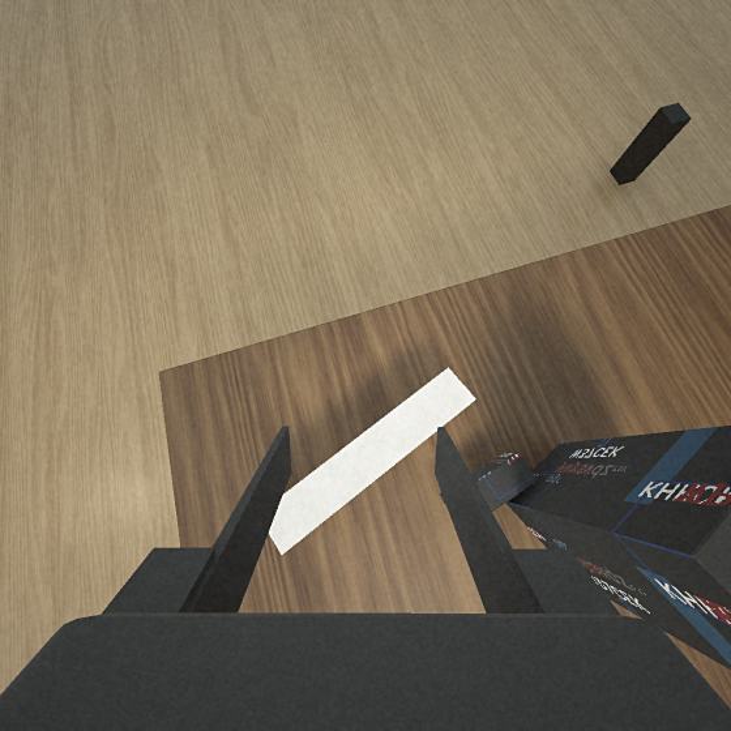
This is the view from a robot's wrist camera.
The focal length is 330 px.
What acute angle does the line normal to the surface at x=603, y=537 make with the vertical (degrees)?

90

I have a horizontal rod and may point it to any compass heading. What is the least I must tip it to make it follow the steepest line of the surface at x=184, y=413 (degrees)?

0

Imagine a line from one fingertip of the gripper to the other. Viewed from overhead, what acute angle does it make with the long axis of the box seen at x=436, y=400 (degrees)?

37

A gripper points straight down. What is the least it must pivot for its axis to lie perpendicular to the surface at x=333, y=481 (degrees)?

0

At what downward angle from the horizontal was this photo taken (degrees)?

73

